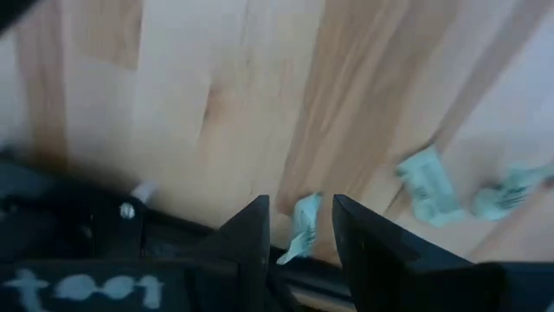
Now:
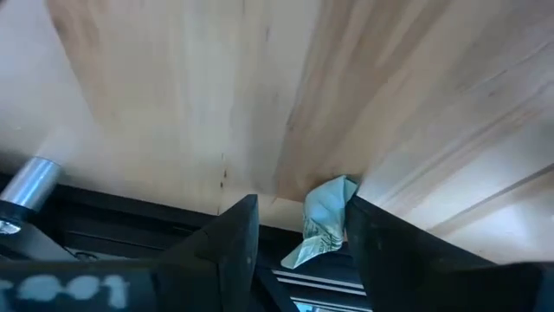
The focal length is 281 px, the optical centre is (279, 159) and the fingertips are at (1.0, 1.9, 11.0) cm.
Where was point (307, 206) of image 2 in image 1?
[295, 214]
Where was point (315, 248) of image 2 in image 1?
[300, 246]
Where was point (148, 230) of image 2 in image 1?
[191, 239]
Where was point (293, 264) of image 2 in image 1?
[285, 261]
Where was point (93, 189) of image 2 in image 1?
[163, 211]
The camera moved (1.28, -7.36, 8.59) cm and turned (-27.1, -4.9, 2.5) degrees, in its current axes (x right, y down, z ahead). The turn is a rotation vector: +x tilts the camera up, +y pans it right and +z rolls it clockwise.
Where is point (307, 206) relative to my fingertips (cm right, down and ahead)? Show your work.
Match in image 1: (295, 214)
Lens distortion: small
With the camera's turn undone = (295, 214) rotated by (27.1, 4.9, -2.5) degrees = (320, 77)
Parallax in y = 77 - 206 = -129 px
Pixels from centre = 77 - 159 = -82 px
Depth = (focal length × move down - pixels from centre × move ahead) / parallax = (281 × (-7.36) - (-82) × 8.59) / (-129) = (-2068.16 - (-704.38)) / (-129) = -1363.78 / (-129) = 10.6 cm
Right of the camera = (x - centre x) × depth / focal length = (307 - 279) × 10.6 / 281 = 1.1 cm
Down from the camera = (y - centre y) × depth / focal length = (206 - 159) × 10.6 / 281 = 1.8 cm
From the fingertips = (right, down, depth) - fingertips = (1.1, 1.8, 10.6) - (1.0, 1.9, 11.0) = (0.1, -0.1, -0.4) cm
Between the fingers? yes
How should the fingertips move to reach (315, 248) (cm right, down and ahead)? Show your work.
Match in image 1: (300, 246)
Lens distortion: small
With the camera's turn undone = (300, 246) rotated by (27.1, 4.9, -2.5) degrees = (325, 109)
Parallax in y = 109 - 248 = -139 px
Pixels from centre = 109 - 159 = -50 px
Depth = (focal length × move down - pixels from centre × move ahead) / parallax = (281 × (-7.36) - (-50) × 8.59) / (-139) = (-2068.16 - (-429.5)) / (-139) = -1638.66 / (-139) = 11.8 cm
Right of the camera = (x - centre x) × depth / focal length = (315 - 279) × 11.8 / 281 = 1.5 cm
Down from the camera = (y - centre y) × depth / focal length = (248 - 159) × 11.8 / 281 = 3.7 cm
From the fingertips = (right, down, depth) - fingertips = (1.5, 3.7, 11.8) - (1.0, 1.9, 11.0) = (0.5, 1.8, 0.8) cm
Between the fingers? no
